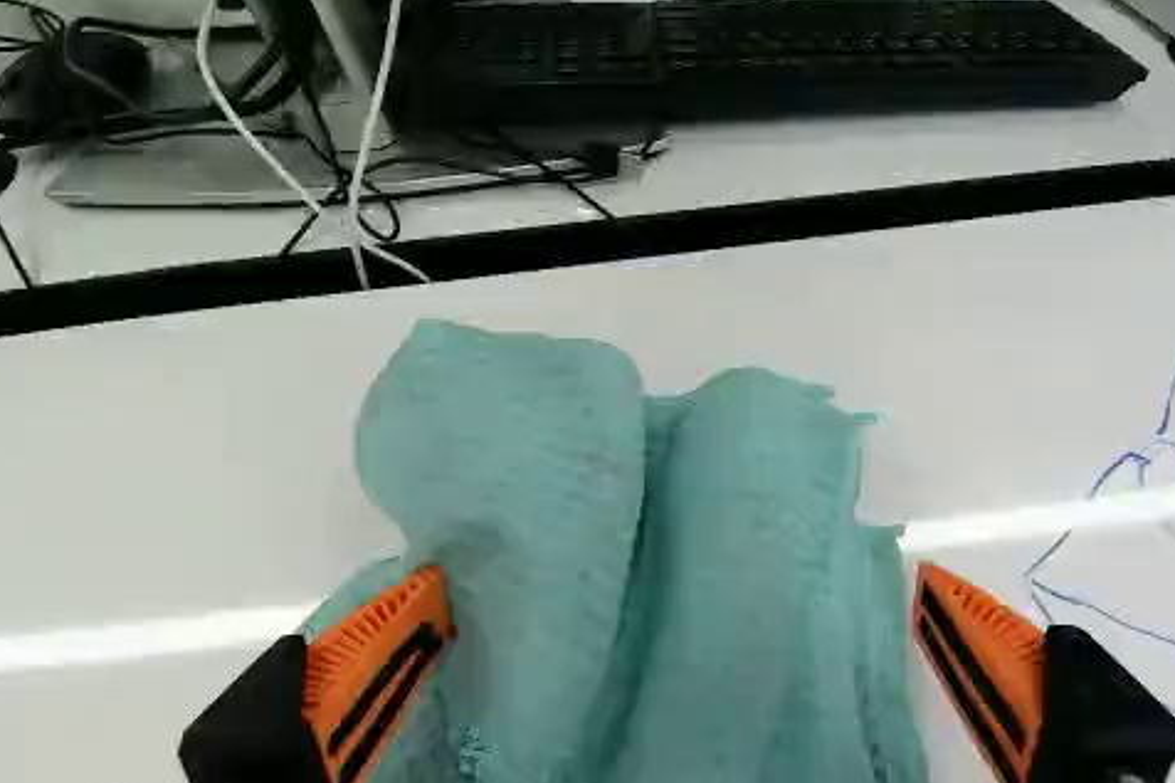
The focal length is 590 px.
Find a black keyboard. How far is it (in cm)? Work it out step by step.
Pixel: (504, 62)
Edges: (408, 66), (1121, 52)
Span in the image = sqrt((1121 - 408)^2 + (66 - 52)^2) = 713 px
Physical span: about 42.3 cm
Depth = focal length * physical span / span in the image = 590 * 42.3 / 713 = 35.0 cm
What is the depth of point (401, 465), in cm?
18.7
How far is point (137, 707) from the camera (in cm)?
18.4
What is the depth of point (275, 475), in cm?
23.1
